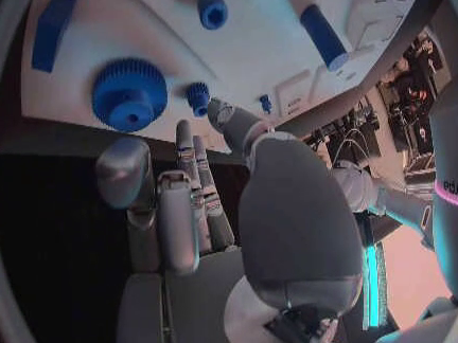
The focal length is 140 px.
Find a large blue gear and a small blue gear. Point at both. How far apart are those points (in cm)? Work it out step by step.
Large blue gear: pixel (127, 94), depth ~ 7.6 cm
Small blue gear: pixel (199, 94), depth ~ 12.3 cm
Gap in the image plane ~ 4.3 cm
Depth gap = 12.3 - 7.6 = 4.7 cm
Straight-line distance = sqrt(gap in the image plane**2 + depth gap**2) = sqrt(4.3**2 + 4.7**2) = 6.4 cm
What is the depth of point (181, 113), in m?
0.155
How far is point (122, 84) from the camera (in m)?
0.071
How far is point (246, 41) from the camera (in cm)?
9.4
